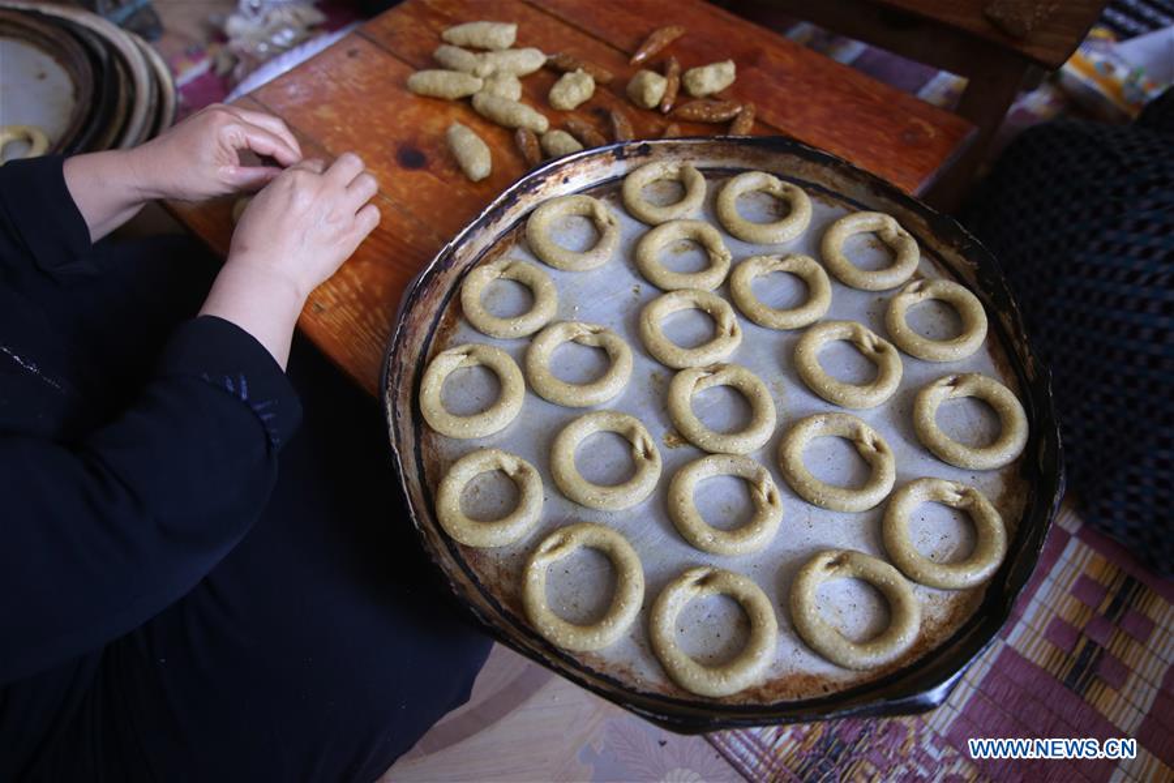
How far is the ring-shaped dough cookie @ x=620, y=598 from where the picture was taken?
About 57.3 cm.

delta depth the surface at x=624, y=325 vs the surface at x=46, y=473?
About 20.7 cm.

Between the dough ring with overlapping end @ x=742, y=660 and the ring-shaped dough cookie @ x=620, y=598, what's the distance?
About 8.0 cm.

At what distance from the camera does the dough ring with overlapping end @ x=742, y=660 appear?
About 55.6 cm.

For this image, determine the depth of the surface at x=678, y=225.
About 72.6 cm.

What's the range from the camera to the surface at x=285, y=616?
About 61.0 cm.

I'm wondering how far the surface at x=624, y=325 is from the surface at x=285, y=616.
About 30.6 cm.

